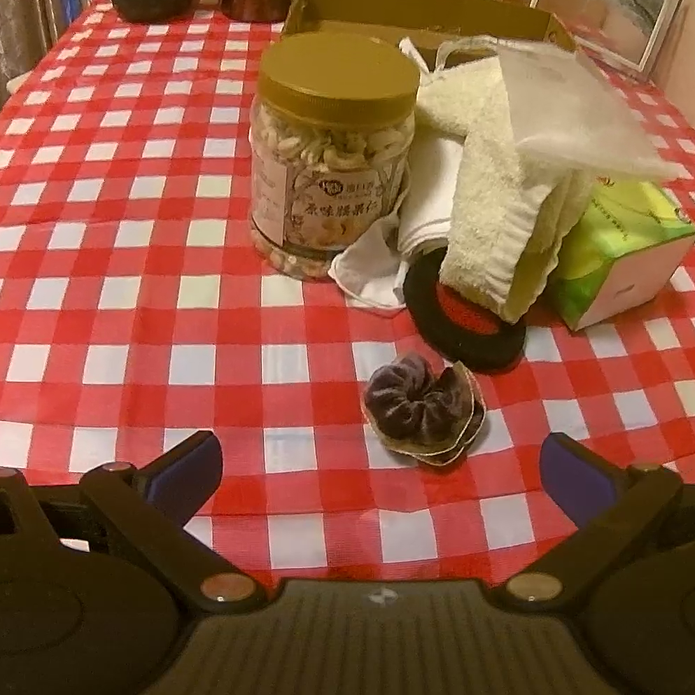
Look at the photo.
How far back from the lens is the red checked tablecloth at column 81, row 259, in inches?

12.6 inches

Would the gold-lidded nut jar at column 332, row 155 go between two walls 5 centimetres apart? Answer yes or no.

no

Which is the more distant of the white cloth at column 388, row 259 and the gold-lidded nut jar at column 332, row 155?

the white cloth

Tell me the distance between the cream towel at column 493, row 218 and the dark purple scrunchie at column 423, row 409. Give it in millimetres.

112 millimetres

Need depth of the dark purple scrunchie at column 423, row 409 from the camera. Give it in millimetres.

258 millimetres

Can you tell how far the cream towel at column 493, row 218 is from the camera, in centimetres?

28.4 centimetres

